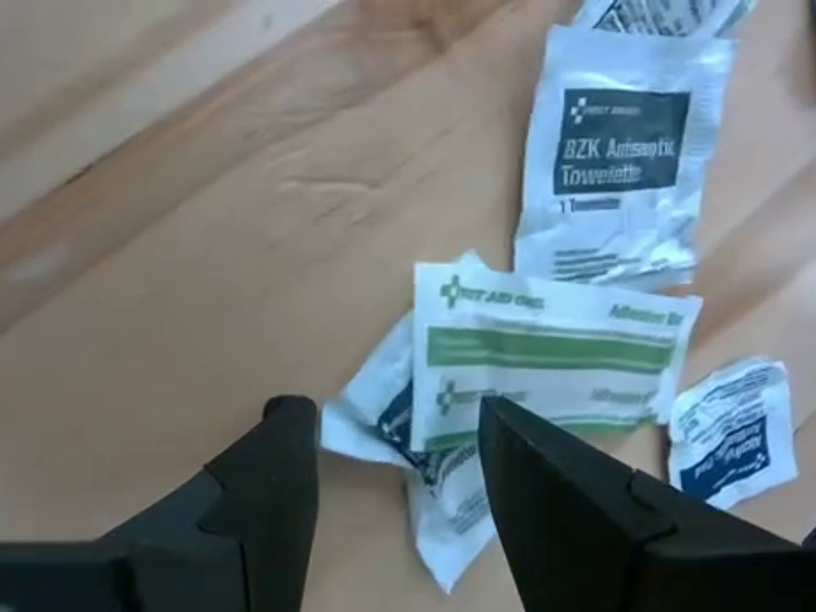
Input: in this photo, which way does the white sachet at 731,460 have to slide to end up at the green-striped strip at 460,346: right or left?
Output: Left.
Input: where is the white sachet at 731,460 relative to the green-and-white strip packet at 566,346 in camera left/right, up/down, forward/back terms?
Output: 6.4 cm right; 3.5 cm down; 4.3 cm forward.
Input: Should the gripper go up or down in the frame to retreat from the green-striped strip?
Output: Down.
